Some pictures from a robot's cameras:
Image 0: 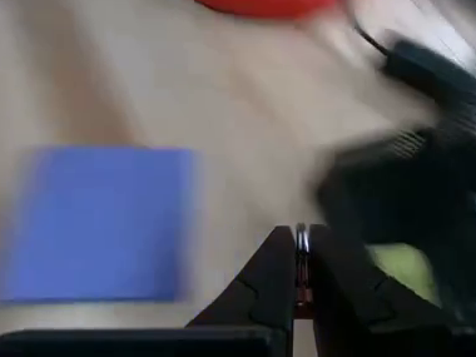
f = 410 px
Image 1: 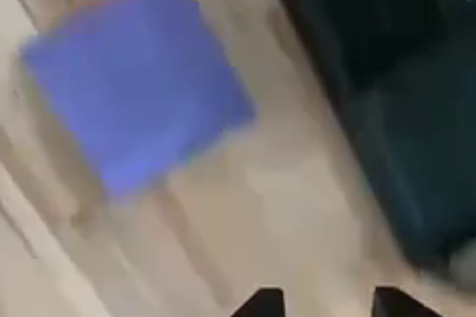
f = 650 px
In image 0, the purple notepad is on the left.
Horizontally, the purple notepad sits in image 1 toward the left.
